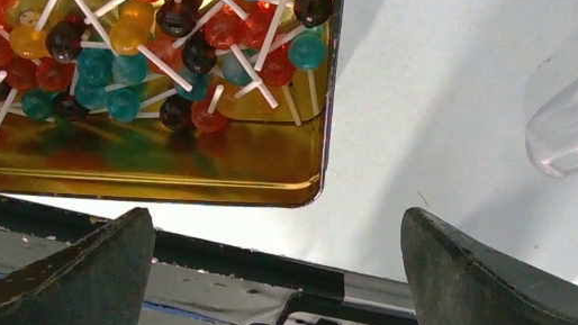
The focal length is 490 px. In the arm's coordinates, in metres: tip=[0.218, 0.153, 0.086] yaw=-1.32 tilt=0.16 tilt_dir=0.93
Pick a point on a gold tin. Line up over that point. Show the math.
Gold tin: at (254, 163)
Going straight down, the gripper lands at: (294, 75)
Offset right in the image ~ -0.016 m
Offset up in the image ~ -0.030 m
Image right, in the arm's axes = (cos(yaw), sin(yaw)) = (cos(-1.32), sin(-1.32)) = (0.248, -0.969)
Image up, in the arm's axes = (-sin(yaw), cos(yaw)) = (0.969, 0.248)
Move = offset right * image right + offset up * image up = -0.016 * (0.248, -0.969) + (-0.030) * (0.969, 0.248) = (-0.033, 0.008) m
Target = tip + move = (0.218, 0.153) + (-0.033, 0.008) = (0.185, 0.161) m
Length of the move = sqrt((-0.033)**2 + 0.008**2) = 0.034 m
Already lined up (within 0.02 m)? 0.034 >= 0.02, so no
